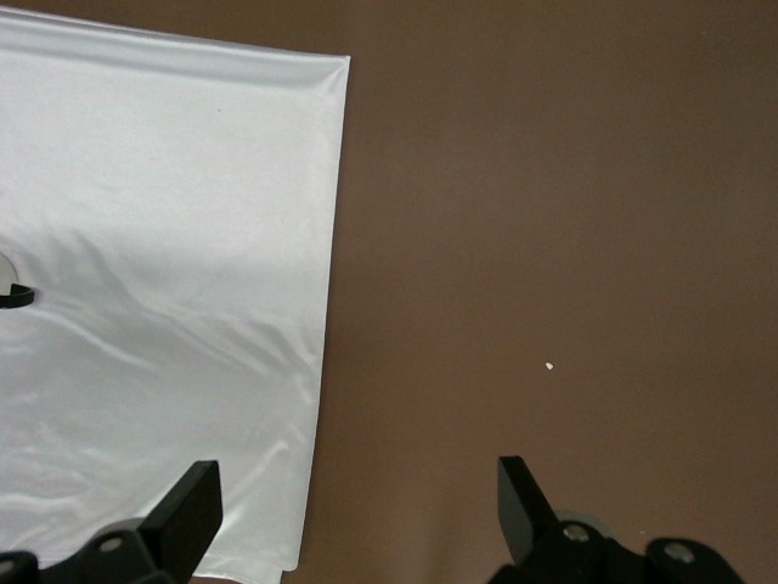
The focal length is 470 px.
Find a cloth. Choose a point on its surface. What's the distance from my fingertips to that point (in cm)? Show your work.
Where the fingertips would meet: at (360, 465), depth ≈ 16.4 cm
Cloth: at (168, 163), depth ≈ 57.2 cm
Ahead = object depth − fingertip depth = 57.2 − 16.4 = 40.8 cm
Right of the fingertips ≈ -26.3 cm
Down from the fingertips ≈ -21.9 cm
Total distance = √(ahead² + right² + down²) = √(40.8² + (-26.3)² + (-21.9)²) = 53.3 cm
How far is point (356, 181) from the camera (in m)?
0.586
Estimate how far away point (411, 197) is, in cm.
59.2
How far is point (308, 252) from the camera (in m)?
0.596
